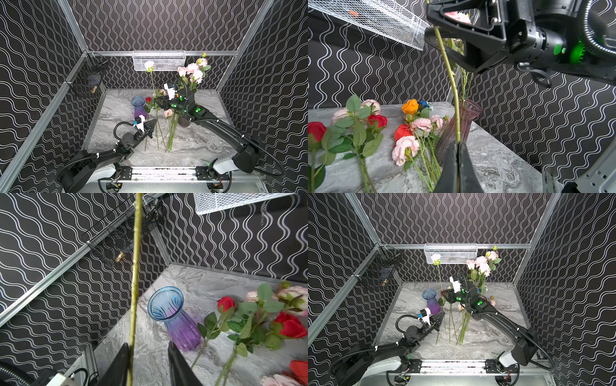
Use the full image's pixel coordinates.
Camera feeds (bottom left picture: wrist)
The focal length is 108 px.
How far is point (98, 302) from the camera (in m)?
0.615
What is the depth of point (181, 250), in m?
0.667
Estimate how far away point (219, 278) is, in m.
0.502
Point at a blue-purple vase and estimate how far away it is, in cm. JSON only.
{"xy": [181, 328], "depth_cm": 30.4}
